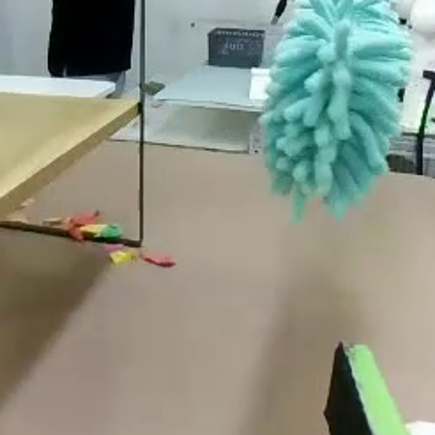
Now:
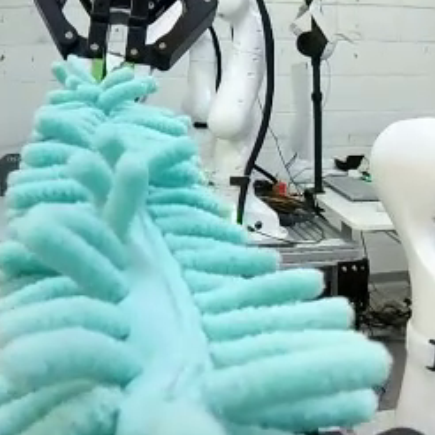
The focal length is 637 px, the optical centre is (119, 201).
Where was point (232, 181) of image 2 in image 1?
[425, 74]
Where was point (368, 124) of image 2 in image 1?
out of view
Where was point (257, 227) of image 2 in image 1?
out of view
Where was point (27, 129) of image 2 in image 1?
[233, 6]
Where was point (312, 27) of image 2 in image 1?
out of view
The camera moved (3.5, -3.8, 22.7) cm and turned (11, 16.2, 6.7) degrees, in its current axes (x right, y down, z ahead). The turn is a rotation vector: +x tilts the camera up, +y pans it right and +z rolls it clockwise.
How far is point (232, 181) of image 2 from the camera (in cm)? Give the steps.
Same point in image 1: (425, 74)
Lens distortion: too large to triangulate
Depth by eye ≈ 157.6 cm
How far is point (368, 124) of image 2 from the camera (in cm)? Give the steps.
Same point in image 1: out of view, so can't triangulate
Depth by eye ≈ 319.9 cm
